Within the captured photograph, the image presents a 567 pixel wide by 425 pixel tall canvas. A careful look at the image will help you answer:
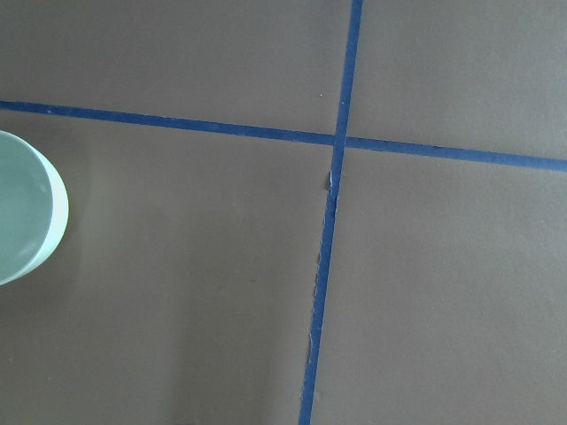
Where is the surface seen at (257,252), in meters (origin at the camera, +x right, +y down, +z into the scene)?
(-0.025, 0.039, 0.380)

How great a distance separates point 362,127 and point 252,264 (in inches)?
6.46

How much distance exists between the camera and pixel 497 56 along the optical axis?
1.248ft

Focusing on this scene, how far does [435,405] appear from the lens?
1.169 feet

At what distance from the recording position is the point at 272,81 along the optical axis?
15.53 inches

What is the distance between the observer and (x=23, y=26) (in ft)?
1.380

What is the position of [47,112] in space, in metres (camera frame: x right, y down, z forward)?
(-0.238, -0.099, 0.410)

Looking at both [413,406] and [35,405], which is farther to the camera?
[35,405]

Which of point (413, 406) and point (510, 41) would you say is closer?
point (413, 406)

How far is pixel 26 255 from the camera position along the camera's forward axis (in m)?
0.388

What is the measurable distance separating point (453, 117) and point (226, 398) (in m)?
0.331

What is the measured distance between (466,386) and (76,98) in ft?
1.493

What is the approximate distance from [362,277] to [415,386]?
0.341 ft

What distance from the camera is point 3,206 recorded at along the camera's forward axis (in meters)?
0.397

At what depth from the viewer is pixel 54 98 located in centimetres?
41.1

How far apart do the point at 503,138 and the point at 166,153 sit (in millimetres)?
314

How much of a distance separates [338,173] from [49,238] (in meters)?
0.258

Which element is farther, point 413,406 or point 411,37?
point 411,37

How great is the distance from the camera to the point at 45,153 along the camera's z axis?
0.407 meters

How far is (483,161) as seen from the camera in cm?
37.3

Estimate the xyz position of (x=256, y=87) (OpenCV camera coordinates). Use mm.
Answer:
(-27, -120, 395)
